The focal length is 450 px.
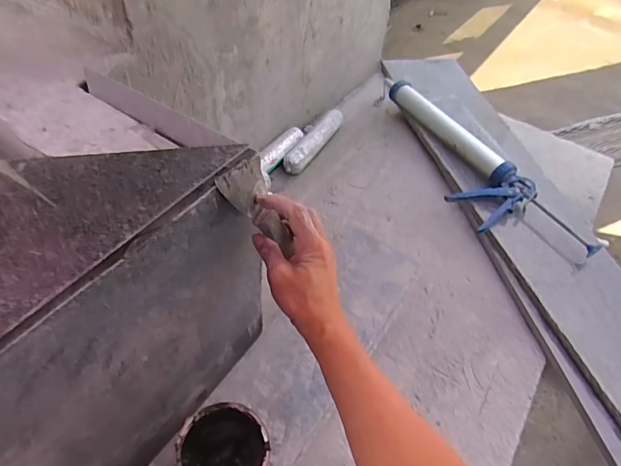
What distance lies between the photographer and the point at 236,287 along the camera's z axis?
0.624 metres

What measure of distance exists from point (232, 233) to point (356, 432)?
0.838 feet

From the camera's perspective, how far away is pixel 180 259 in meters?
0.467

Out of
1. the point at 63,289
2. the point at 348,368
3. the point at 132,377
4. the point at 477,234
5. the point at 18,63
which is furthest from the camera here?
the point at 477,234

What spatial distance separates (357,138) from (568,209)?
567 mm

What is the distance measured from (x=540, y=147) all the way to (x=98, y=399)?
1292mm

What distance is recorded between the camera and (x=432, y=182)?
3.704 ft

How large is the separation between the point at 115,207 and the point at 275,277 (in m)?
0.172

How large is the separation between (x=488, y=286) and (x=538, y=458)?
0.923m

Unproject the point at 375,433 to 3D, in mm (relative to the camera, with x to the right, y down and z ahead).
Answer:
(57, 176, 396)

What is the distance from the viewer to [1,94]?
58.3 centimetres

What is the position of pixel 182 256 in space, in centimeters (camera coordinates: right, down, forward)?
(-13.2, 2.4, 46.8)

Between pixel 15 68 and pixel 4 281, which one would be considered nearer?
pixel 4 281

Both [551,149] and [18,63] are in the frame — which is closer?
[18,63]

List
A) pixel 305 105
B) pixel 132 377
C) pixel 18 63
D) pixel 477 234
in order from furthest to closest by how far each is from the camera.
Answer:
1. pixel 305 105
2. pixel 477 234
3. pixel 18 63
4. pixel 132 377

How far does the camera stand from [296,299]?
0.466m

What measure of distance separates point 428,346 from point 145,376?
511 millimetres

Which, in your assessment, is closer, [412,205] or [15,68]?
[15,68]

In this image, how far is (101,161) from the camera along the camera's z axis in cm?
46.5

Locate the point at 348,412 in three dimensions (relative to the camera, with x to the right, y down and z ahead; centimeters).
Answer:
(3.6, 17.0, 42.7)

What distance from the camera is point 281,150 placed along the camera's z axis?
110.7 cm

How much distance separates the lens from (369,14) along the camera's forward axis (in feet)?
4.205

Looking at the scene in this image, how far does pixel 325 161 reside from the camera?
45.83 inches
